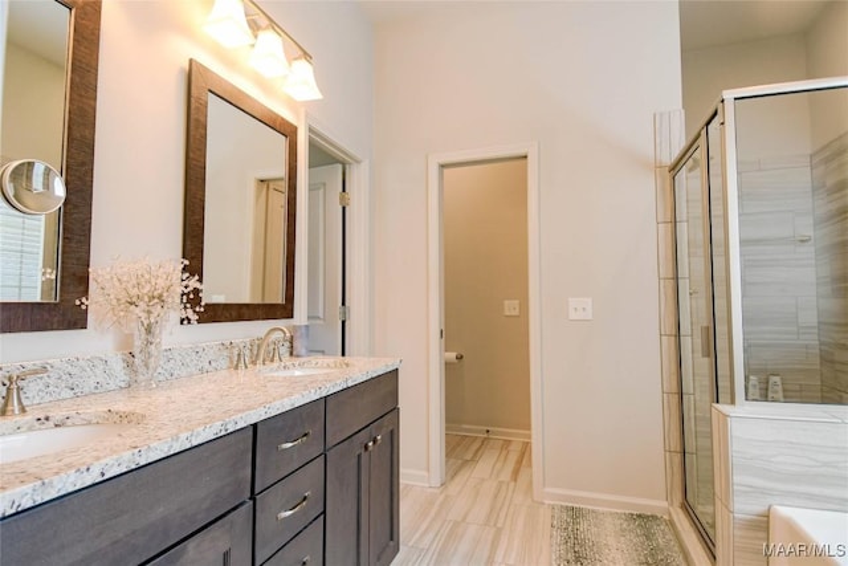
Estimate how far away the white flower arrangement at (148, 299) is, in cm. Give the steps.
Opposite edges: (76, 302), (202, 288)
Physical span ≈ 34.1 cm
Apparent span = √((202 - 76)² + (302 - 288)²) = 127 px
Focal length ≈ 430 px
Distance = focal length × physical span / apparent span = 430 × 34.1 / 127 = 115.5 cm
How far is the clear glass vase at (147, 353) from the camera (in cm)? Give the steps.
Opposite edges: (149, 320), (142, 387)
Physical span ≈ 18.7 cm
Apparent span = √((149 - 142)² + (387 - 320)²) = 67 px
Distance = focal length × physical span / apparent span = 430 × 18.7 / 67 = 120.0 cm
